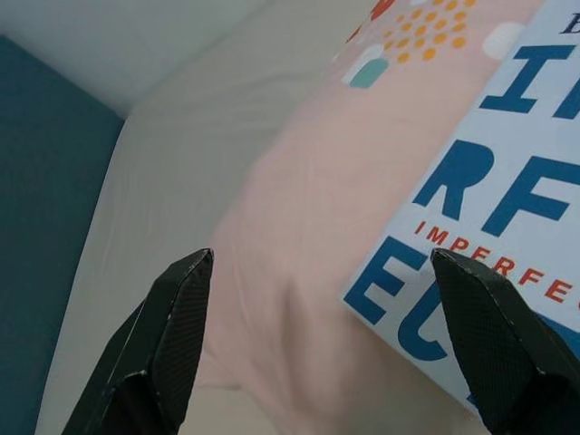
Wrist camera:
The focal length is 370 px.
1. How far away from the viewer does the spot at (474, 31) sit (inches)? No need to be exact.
The spot at (474, 31) sits about 7 inches away.
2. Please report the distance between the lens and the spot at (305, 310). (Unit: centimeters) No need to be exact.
About 17 centimeters.
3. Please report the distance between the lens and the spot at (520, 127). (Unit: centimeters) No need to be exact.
I'd say 13 centimeters.
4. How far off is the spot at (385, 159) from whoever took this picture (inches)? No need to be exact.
The depth is 7 inches.
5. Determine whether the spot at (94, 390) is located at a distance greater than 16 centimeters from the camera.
no
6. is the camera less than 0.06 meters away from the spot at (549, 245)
no
